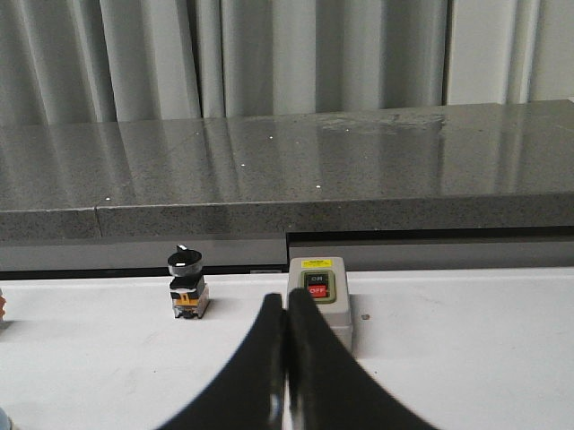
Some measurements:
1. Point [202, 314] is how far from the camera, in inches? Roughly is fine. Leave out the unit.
19
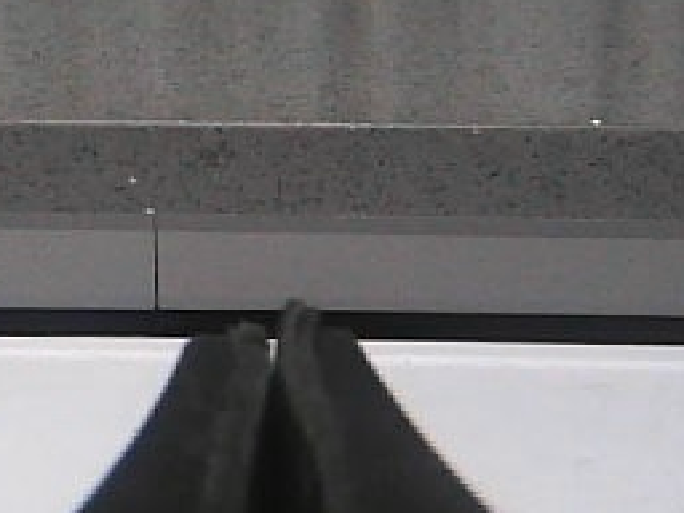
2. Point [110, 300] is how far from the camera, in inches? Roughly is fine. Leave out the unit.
22
